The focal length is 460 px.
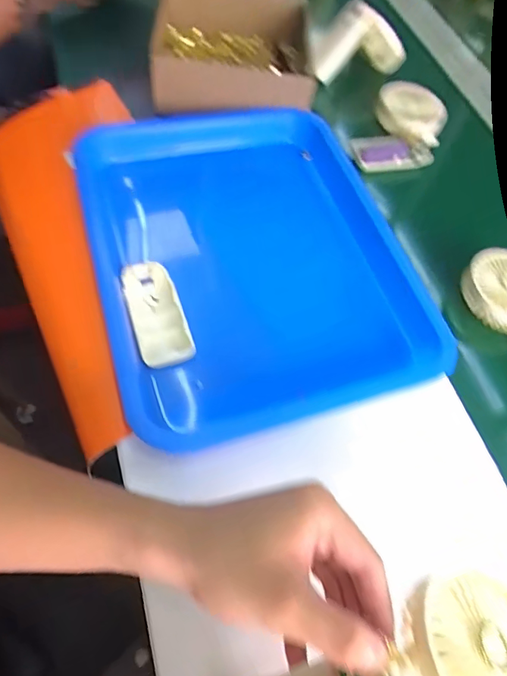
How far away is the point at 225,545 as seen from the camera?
9.66 inches

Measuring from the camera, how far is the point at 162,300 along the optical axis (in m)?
0.44

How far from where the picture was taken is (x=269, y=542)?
0.24m

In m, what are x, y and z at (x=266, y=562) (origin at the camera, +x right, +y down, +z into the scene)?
(0.007, 0.115, 0.235)

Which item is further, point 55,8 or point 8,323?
point 8,323

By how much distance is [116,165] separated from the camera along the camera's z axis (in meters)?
0.53

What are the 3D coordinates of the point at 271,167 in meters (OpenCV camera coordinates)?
(0.023, -0.220, 0.590)

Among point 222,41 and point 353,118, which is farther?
point 353,118

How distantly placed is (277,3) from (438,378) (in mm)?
568

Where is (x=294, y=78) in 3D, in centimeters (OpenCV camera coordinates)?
(4.9, -30.7, 54.2)

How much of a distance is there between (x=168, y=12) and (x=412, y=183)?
90.5 centimetres

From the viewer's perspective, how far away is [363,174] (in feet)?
1.99

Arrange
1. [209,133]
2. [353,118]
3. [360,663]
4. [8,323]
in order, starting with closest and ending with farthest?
[360,663] → [209,133] → [353,118] → [8,323]

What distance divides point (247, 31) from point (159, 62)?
222mm

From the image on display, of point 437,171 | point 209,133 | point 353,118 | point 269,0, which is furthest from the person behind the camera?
point 437,171

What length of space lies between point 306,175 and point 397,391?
332 mm

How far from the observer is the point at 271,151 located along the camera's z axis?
1.896 feet

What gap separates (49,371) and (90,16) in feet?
2.61

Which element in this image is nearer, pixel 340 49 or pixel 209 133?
pixel 209 133

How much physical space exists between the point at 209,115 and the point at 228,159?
2.17 inches

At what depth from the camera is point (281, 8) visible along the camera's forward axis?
2.106 feet

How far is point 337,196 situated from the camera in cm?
60.9

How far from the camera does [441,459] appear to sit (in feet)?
1.34
